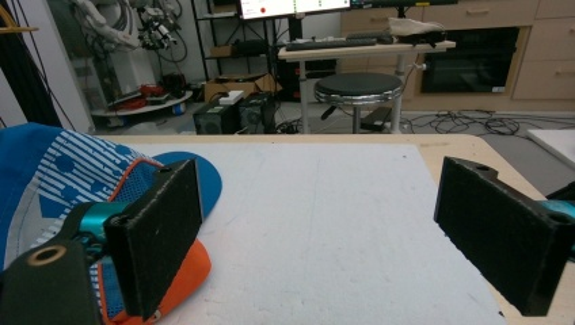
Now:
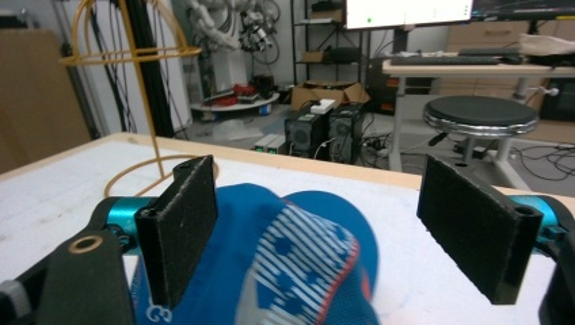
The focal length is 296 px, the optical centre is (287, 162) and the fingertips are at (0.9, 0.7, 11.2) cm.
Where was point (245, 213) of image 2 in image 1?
[14, 136]
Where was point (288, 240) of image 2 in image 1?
[67, 157]
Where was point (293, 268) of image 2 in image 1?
[77, 181]
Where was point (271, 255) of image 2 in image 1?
[54, 172]
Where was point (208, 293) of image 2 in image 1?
out of view
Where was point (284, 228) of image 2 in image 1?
[61, 147]
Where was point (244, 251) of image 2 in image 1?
[13, 166]
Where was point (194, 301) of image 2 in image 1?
out of view
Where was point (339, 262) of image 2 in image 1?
[118, 170]
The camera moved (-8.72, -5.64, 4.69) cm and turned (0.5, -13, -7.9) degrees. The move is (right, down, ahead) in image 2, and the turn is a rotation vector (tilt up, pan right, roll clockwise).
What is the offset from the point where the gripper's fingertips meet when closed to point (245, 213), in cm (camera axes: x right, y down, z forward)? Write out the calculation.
Same point in image 1: (14, 136)
Lens distortion: small
With the camera's turn undone = (14, 136) rotated by (-0.5, 13, 7.9) degrees = (123, 115)
Parallax in x = 123 - 245 = -122 px
Pixels from centre = 123 - 287 = -164 px
Depth = (focal length * move right - pixels from centre * move ahead) / parallax = (296 * (-8.72) - (-164) * 4.69) / (-122) = (-2581.12 - (-769.16)) / (-122) = -1811.96 / (-122) = 14.9 cm
Right of the camera = (x - centre x) * depth / focal length = (245 - 287) * 14.9 / 296 = -2.1 cm
Down from the camera = (y - centre y) * depth / focal length = (213 - 162) * 14.9 / 296 = 2.6 cm
From the fingertips = (right, down, depth) - fingertips = (-2.1, 2.6, 14.9) - (0.9, 0.7, 11.2) = (-3.0, 1.9, 3.7) cm
Is that point where the fingertips would close? no
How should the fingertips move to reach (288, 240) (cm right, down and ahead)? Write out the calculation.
Same point in image 1: (67, 157)
Lens distortion: small
With the camera's turn undone = (67, 157) rotated by (-0.5, 13, 7.9) degrees = (160, 138)
Parallax in x = 160 - 288 = -128 px
Pixels from centre = 160 - 287 = -127 px
Depth = (focal length * move right - pixels from centre * move ahead) / parallax = (296 * (-8.72) - (-127) * 4.69) / (-128) = (-2581.12 - (-595.63)) / (-128) = -1985.49 / (-128) = 15.5 cm
Right of the camera = (x - centre x) * depth / focal length = (288 - 287) * 15.5 / 296 = 0.1 cm
Down from the camera = (y - centre y) * depth / focal length = (240 - 162) * 15.5 / 296 = 4.1 cm
From the fingertips = (right, down, depth) - fingertips = (0.1, 4.1, 15.5) - (0.9, 0.7, 11.2) = (-0.8, 3.4, 4.3) cm
Is that point where the fingertips would close? no
